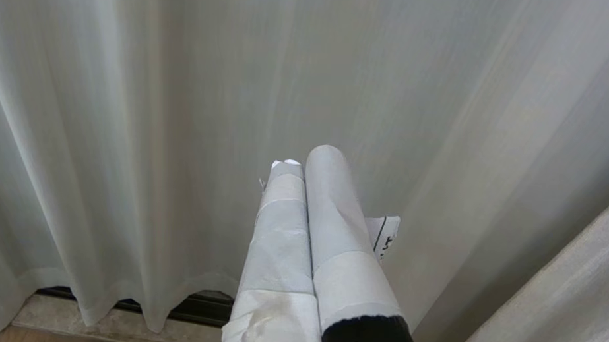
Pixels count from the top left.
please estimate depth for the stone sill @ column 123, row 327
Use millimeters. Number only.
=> 927
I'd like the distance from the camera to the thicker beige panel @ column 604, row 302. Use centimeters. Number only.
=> 50.4
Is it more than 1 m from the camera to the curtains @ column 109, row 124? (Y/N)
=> N.
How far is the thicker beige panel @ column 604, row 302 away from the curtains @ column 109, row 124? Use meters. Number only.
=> 0.643
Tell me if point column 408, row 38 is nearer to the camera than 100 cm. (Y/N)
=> Y.
